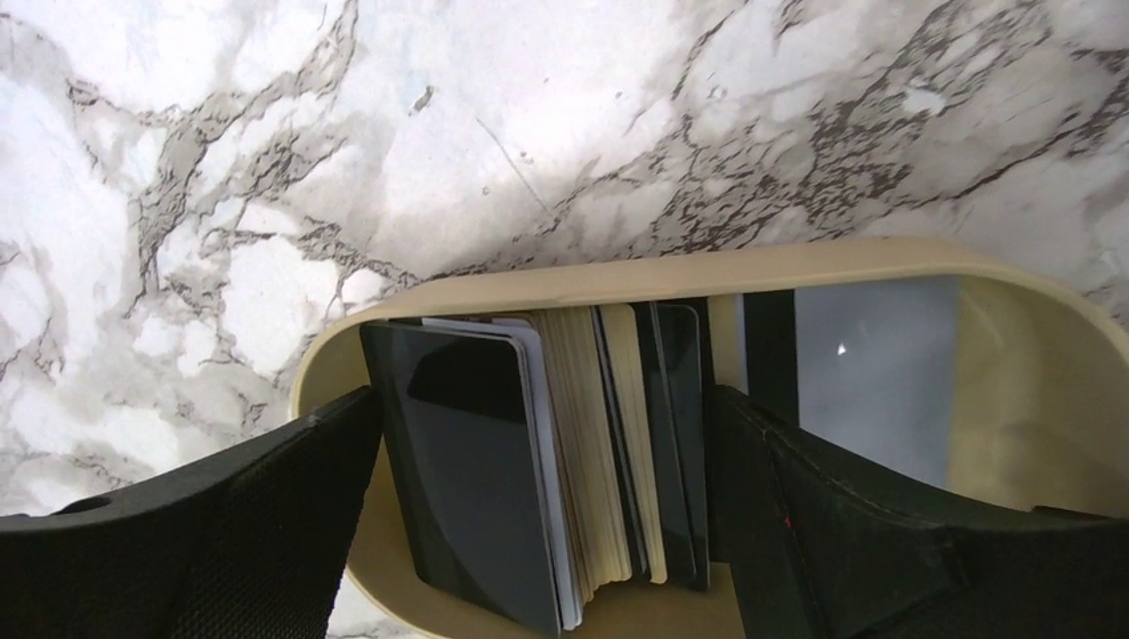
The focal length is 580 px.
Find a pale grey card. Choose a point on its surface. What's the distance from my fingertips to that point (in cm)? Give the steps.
Where the fingertips would meet: at (541, 399), depth: about 14.9 cm
Pale grey card: at (872, 373), depth: about 14.7 cm
Forward = object depth - fingertip depth = 14.7 - 14.9 = -0.2 cm
Right of the fingertips: about 8.5 cm
Down from the fingertips: about -0.7 cm
Distance = sqrt(forward^2 + right^2 + down^2) = sqrt((-0.2)^2 + 8.5^2 + (-0.7)^2) = 8.5 cm
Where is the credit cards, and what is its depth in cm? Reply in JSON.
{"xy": [479, 466], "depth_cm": 14.5}
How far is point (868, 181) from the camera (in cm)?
14.0
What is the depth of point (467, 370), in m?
0.14
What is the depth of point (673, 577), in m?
0.16
